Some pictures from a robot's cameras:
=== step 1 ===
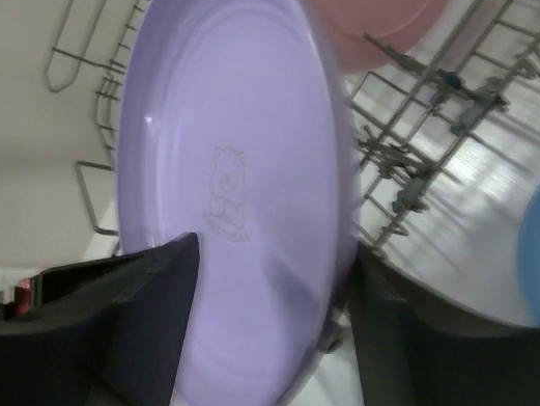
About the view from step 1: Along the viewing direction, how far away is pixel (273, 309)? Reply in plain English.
In camera coordinates, pixel (273, 309) has a depth of 16.6 centimetres.
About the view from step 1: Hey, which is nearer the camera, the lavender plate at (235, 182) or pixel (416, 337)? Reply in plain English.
Comparing the lavender plate at (235, 182) and pixel (416, 337), the smaller distance from the camera belongs to pixel (416, 337).
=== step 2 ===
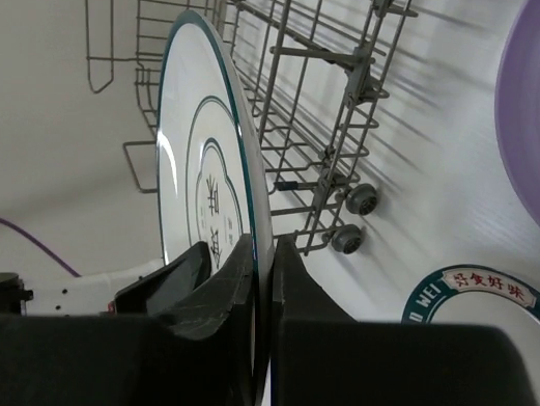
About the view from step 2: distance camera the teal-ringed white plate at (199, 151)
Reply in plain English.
The range from the camera to the teal-ringed white plate at (199, 151) is 20.9 centimetres.
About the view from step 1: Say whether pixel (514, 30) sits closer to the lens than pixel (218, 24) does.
no
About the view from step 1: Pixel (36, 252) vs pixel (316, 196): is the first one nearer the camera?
no
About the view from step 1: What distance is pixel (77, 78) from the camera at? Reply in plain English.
The distance from the camera to pixel (77, 78) comes out to 70.0 centimetres.
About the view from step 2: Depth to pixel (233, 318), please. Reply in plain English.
Pixel (233, 318) appears at a camera distance of 7.6 centimetres.
